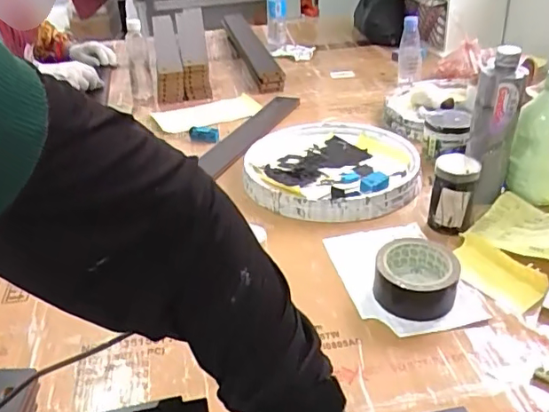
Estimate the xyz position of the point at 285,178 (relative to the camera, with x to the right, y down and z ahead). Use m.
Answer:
(0.017, -0.045, 0.868)

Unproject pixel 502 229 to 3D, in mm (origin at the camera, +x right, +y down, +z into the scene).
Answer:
(306, 32, 736)

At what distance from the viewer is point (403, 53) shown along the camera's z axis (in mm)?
1149

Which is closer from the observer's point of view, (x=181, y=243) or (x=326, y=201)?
(x=181, y=243)

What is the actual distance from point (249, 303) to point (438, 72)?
0.927m

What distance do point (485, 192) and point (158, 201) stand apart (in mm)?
613

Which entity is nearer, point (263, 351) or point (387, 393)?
point (263, 351)

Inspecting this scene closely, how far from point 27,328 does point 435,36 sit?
98.5 cm

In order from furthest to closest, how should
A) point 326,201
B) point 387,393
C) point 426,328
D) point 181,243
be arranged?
1. point 326,201
2. point 426,328
3. point 387,393
4. point 181,243

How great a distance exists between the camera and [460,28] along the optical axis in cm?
114.0

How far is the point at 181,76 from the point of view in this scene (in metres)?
1.111

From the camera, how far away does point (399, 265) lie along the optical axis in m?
0.681

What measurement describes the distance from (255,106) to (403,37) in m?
0.320

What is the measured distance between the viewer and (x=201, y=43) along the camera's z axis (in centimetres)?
132.6

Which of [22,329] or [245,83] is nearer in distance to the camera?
[22,329]

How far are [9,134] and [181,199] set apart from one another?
0.105m

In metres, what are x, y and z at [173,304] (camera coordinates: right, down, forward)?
(-0.059, 0.057, 0.310)

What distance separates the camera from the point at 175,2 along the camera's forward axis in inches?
82.43

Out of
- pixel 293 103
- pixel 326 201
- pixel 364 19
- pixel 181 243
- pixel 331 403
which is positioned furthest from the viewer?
pixel 364 19

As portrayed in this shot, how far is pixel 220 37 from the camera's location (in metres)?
1.438

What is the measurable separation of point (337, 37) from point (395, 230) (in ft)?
2.322

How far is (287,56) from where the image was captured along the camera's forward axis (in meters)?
1.254

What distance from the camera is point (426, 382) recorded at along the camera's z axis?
56.9 cm
